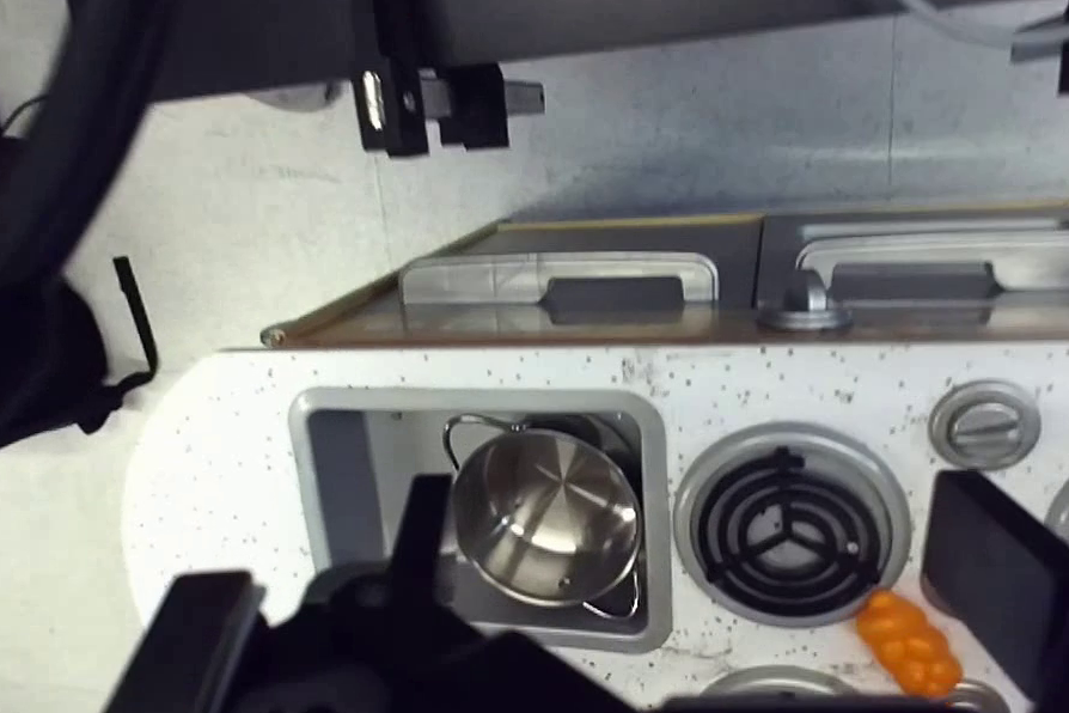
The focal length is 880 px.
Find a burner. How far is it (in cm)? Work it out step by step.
Location: (793, 509)
Edges: (681, 531), (906, 521)
Apparent size = √((906 - 681)² + (531 - 521)²) = 225 px
Real size ≈ 12.8 cm
Distance from the camera = focal length × real size / apparent size = 880 × 12.8 / 225 = 50.1 cm
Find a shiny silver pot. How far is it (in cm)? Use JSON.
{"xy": [543, 497], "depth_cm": 58.5}
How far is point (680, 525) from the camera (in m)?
0.540
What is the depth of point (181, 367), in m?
1.301
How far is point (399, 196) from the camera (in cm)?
111.8
